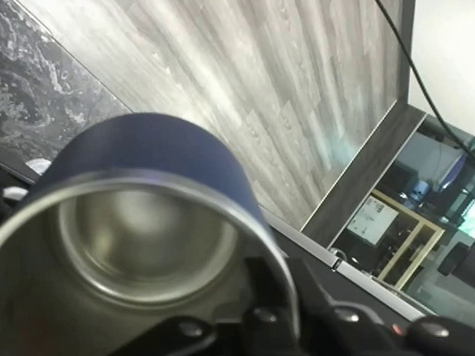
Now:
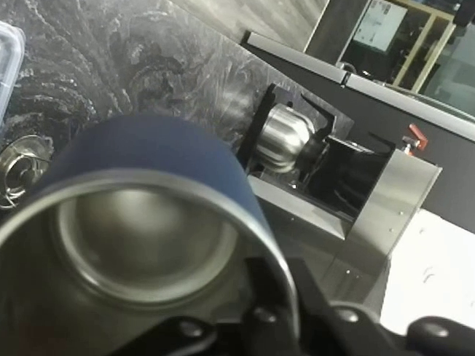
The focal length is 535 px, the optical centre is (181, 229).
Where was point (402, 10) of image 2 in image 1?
[393, 212]
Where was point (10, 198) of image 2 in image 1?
hidden
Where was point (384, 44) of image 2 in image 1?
[374, 238]
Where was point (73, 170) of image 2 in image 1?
on the gripper
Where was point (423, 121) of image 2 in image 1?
[403, 317]
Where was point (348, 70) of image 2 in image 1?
[340, 256]
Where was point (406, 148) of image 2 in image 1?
hidden
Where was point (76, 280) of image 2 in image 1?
moved
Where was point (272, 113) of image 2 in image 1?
hidden
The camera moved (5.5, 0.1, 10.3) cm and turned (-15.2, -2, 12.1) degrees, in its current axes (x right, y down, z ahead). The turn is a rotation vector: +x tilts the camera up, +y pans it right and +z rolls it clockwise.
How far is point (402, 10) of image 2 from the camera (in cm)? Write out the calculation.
Same point in image 1: (393, 212)
Lens distortion: small
Without the rotation = (393, 212) rotated by (15.2, 2, -12.1) degrees = (403, 14)
Shift in y = 14 - 10 = 4 px, too small to triangulate
Depth ≈ 444.4 cm
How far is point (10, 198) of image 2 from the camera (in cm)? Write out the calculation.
Same point in image 1: hidden, so can't triangulate
Depth ≈ 63.9 cm
